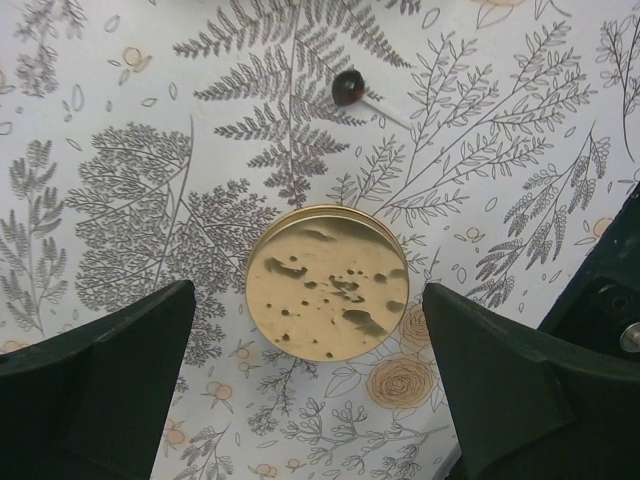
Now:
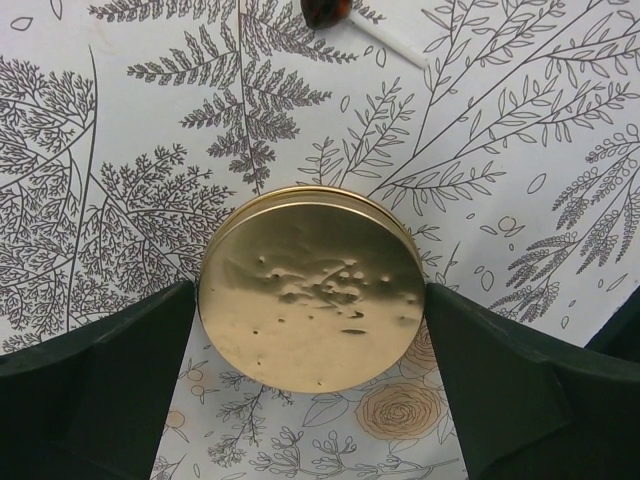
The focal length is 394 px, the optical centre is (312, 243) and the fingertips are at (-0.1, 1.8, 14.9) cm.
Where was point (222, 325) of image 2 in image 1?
[261, 306]
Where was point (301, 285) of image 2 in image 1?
[321, 276]
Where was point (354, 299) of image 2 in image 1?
[358, 287]
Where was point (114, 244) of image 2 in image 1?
[192, 250]
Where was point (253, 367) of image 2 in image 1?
[282, 340]
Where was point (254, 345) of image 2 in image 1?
[283, 322]
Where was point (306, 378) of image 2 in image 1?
[320, 349]
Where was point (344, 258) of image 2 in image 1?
[352, 256]
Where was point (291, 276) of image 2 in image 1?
[314, 269]
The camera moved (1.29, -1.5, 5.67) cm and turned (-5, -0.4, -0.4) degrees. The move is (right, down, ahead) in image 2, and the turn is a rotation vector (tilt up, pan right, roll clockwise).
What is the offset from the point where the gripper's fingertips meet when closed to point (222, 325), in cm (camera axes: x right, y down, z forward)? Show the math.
In image 1: (261, 306)
Lens distortion: small
With the camera's turn undone = (261, 306) rotated by (5, 0.4, 0.4) degrees = (264, 271)
Parallax in y = 271 - 325 = -54 px
Pixels from centre = 271 - 243 = 28 px
Depth = (focal length * move down - pixels from centre * move ahead) / parallax = (394 * (-1.5) - 28 * 5.67) / (-54) = (-591 - 158.76) / (-54) = -749.76 / (-54) = 13.9 cm
Right of the camera = (x - centre x) * depth / focal length = (222 - 312) * 13.9 / 394 = -3.2 cm
Down from the camera = (y - centre y) * depth / focal length = (325 - 243) * 13.9 / 394 = 2.9 cm
Offset = (right, down, depth) - fingertips = (-3.2, 2.9, 13.9) - (-0.1, 1.8, 14.9) = (-3.1, 1.1, -1.0) cm
Between the fingers? maybe
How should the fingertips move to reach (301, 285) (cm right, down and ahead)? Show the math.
In image 1: (321, 276)
Lens distortion: small
With the camera's turn undone = (321, 276) rotated by (5, 0.4, 0.4) degrees = (324, 242)
Parallax in y = 242 - 285 = -43 px
Pixels from centre = 242 - 243 = -1 px
Depth = (focal length * move down - pixels from centre * move ahead) / parallax = (394 * (-1.5) - (-1) * 5.67) / (-43) = (-591 - (-5.67)) / (-43) = -585.33 / (-43) = 13.6 cm
Right of the camera = (x - centre x) * depth / focal length = (301 - 312) * 13.6 / 394 = -0.4 cm
Down from the camera = (y - centre y) * depth / focal length = (285 - 243) * 13.6 / 394 = 1.4 cm
Offset = (right, down, depth) - fingertips = (-0.4, 1.4, 13.6) - (-0.1, 1.8, 14.9) = (-0.3, -0.4, -1.3) cm
Between the fingers? maybe
